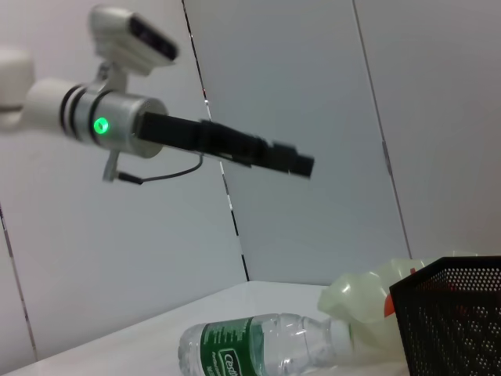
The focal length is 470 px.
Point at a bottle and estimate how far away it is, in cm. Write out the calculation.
Pixel: (286, 344)
Edge pixels: (178, 350), (359, 340)
Size in pixels = sqrt((359 - 178)^2 + (350 - 340)^2) = 181 px
True size: about 19.2 cm
Depth = focal length * true size / size in pixels = 470 * 19.2 / 181 = 49.9 cm
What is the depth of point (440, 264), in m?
0.350
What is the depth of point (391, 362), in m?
0.457
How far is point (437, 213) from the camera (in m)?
0.610
